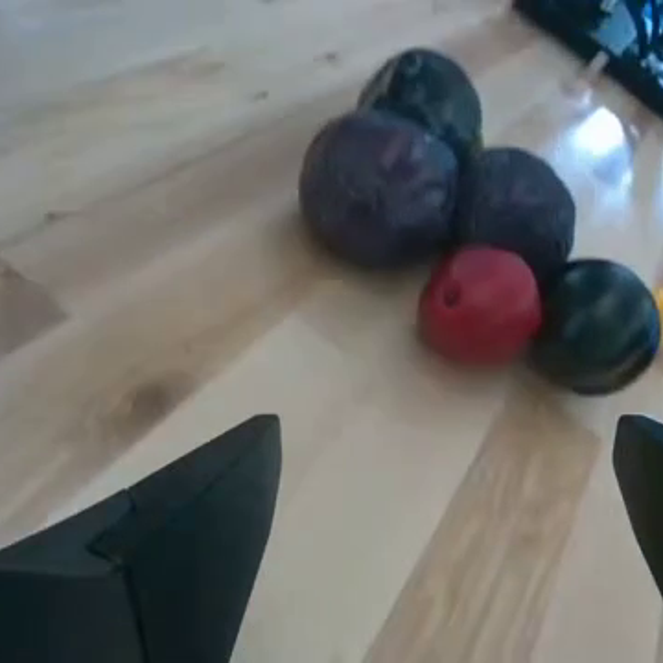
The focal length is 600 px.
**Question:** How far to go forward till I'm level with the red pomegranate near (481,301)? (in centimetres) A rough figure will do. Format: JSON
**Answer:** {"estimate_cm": 11}

